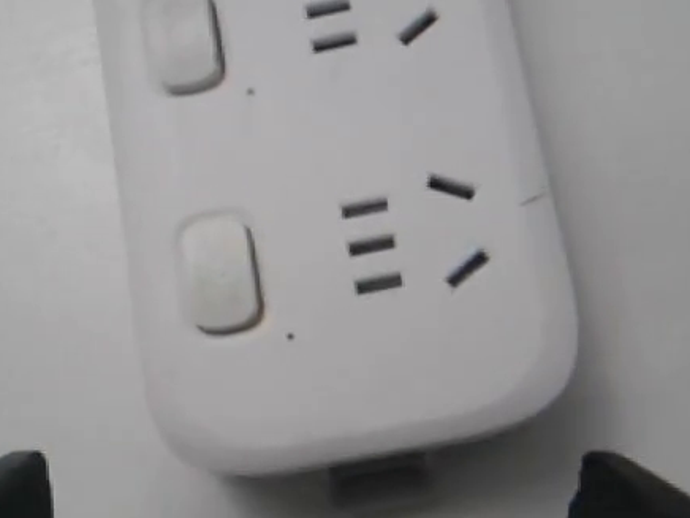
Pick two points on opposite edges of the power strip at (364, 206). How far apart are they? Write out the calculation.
Actual size ≈ 7.4 cm
Edge pixels: (127, 237), (546, 183)
Size in the image = √((546 - 127)² + (237 - 183)²) = 422 px
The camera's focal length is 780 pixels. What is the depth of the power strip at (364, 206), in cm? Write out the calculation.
Distance from the camera = focal length · actual size / size in the image = 780 · 7.4 / 422 = 13.7 cm
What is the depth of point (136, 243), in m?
0.140
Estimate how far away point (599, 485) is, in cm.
11.0
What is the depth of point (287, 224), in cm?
13.7
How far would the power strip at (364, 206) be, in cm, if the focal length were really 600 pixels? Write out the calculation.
Distance from the camera = focal length · actual size / size in the image = 600 · 7.4 / 422 = 10.5 cm
